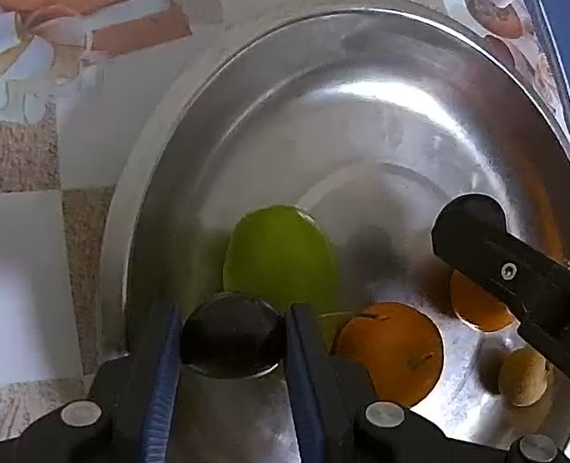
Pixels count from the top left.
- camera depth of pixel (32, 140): 15.3 centimeters
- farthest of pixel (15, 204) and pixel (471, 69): pixel (471, 69)
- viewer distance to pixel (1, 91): 14.9 centimeters
